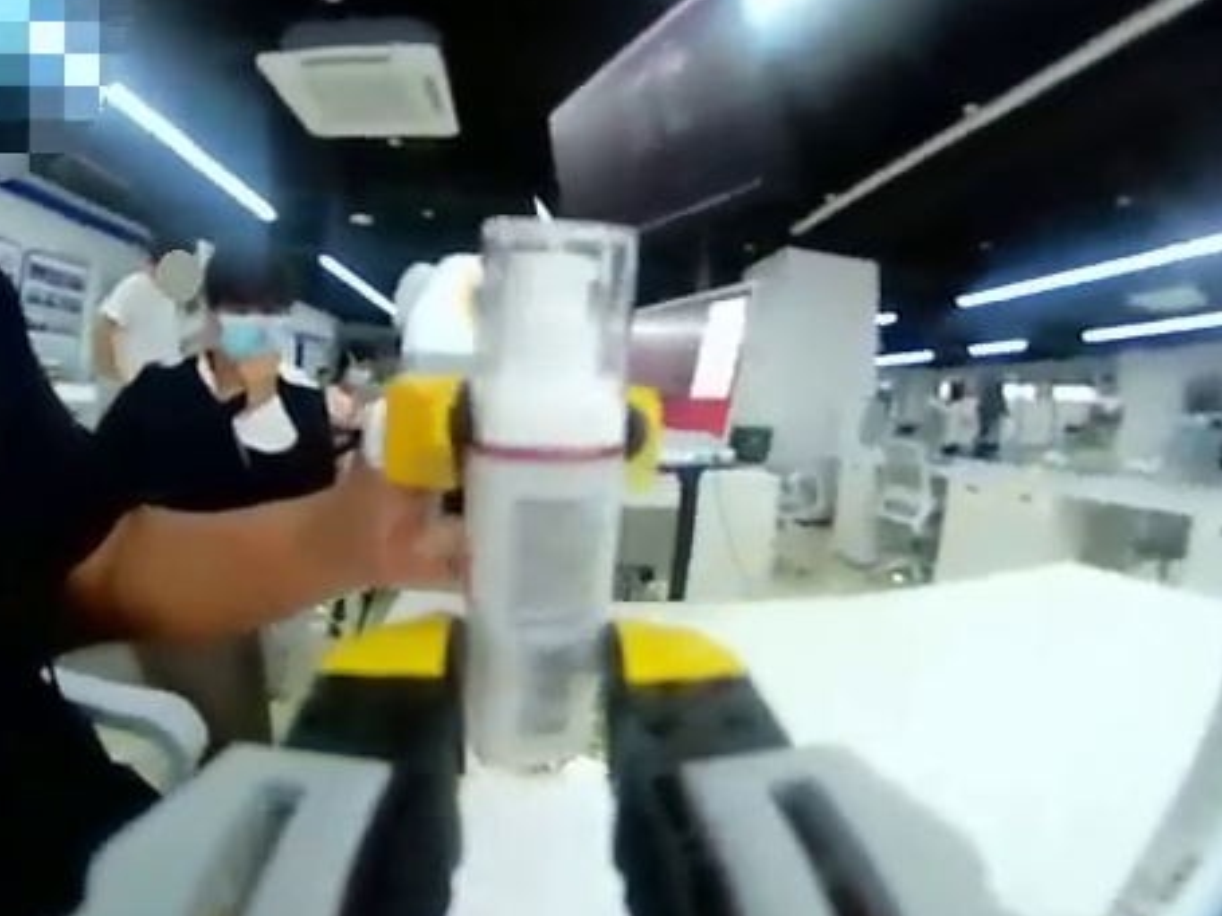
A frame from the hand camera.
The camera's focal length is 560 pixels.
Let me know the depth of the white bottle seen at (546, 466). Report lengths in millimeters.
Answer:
Roughly 97 millimeters from the viewpoint.
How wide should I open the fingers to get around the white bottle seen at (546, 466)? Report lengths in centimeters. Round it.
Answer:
I'd estimate 3 centimeters.
